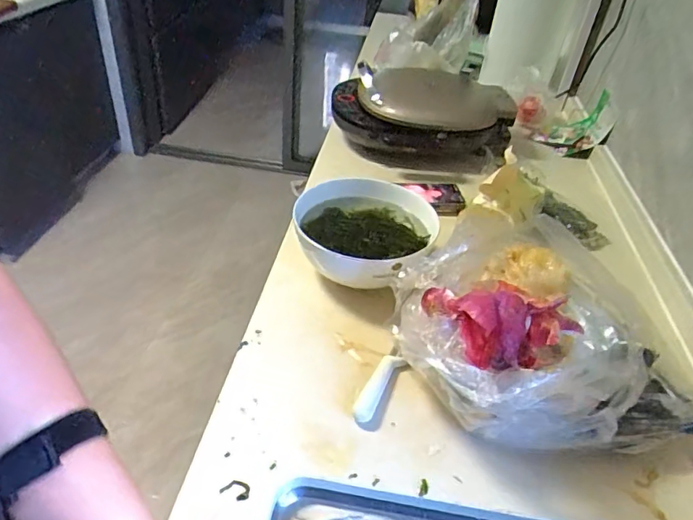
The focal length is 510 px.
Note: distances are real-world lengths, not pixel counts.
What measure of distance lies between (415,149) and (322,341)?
0.536 meters

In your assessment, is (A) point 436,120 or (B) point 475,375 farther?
(A) point 436,120

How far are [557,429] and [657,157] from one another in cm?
81.8

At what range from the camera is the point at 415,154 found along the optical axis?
3.454ft

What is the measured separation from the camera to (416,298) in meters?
0.592

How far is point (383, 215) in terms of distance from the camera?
0.806m

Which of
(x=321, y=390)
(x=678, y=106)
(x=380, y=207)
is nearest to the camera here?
(x=321, y=390)

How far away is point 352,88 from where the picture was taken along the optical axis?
1154 millimetres

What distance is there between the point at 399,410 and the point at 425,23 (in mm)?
1236

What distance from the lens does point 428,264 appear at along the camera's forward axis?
21.87 inches

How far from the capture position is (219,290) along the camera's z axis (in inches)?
80.03

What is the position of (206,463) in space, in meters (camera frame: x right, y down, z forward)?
(-0.143, 0.206, 0.515)

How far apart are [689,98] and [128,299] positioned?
1.958m

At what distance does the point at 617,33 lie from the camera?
1.203 m

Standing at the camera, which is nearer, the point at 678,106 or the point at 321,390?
the point at 321,390

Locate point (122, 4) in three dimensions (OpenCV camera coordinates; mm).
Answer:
(-1058, -1208, 2381)

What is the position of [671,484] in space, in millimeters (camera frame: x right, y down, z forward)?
(350, 241, 548)

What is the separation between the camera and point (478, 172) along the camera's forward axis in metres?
1.053

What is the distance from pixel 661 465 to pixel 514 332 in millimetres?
240

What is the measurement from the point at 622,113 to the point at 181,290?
64.57 inches

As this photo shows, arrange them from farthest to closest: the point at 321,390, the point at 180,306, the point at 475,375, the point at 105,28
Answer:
1. the point at 105,28
2. the point at 180,306
3. the point at 321,390
4. the point at 475,375

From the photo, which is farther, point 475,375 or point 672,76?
point 672,76

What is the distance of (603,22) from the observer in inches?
48.45
